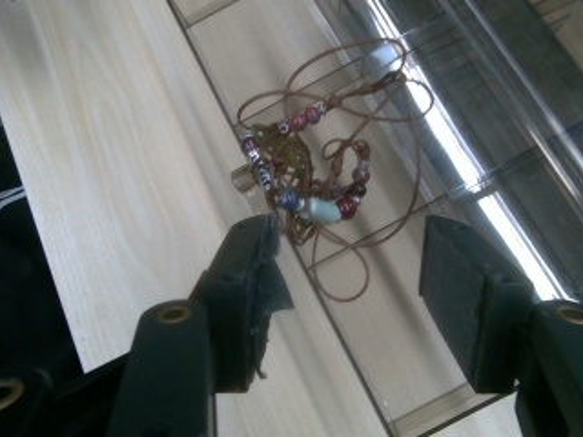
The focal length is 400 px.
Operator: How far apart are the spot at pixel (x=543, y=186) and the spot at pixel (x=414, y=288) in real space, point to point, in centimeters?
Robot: 10.3 centimeters
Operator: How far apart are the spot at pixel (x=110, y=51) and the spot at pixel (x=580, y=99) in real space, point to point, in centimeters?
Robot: 31.4 centimeters
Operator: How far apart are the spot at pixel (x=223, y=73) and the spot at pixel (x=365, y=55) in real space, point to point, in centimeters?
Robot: 9.6 centimeters
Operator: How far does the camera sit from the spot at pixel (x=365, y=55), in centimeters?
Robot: 26.3 centimeters
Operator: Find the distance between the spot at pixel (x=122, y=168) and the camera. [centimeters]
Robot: 25.9 centimeters
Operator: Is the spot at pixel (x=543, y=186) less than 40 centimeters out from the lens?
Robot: yes
